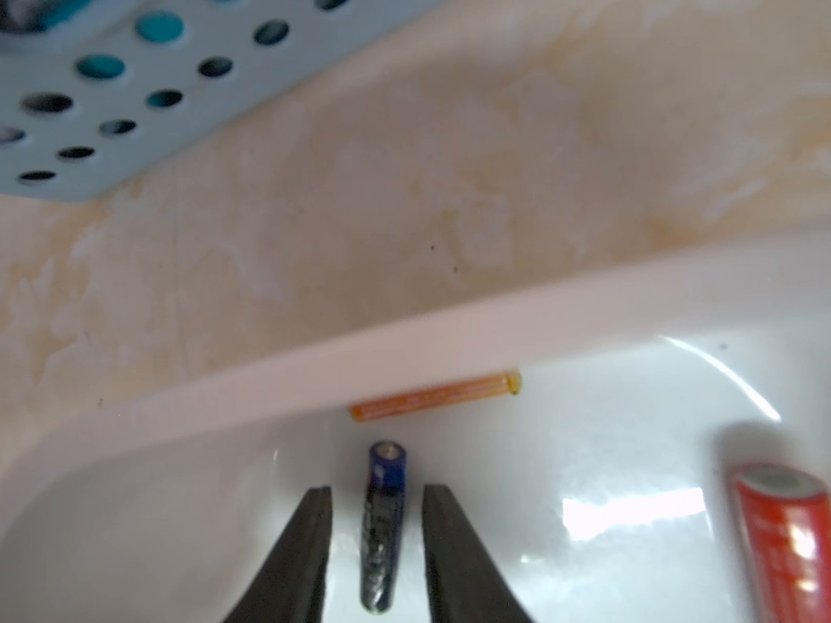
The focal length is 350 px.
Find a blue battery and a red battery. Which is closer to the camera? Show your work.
Blue battery: pixel (383, 518), depth ≈ 9.4 cm
Red battery: pixel (787, 539), depth ≈ 7.2 cm
Depths: 7.2 < 9.4
Closer: red battery
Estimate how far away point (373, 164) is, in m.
0.096
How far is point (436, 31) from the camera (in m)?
0.088
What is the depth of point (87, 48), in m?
0.060
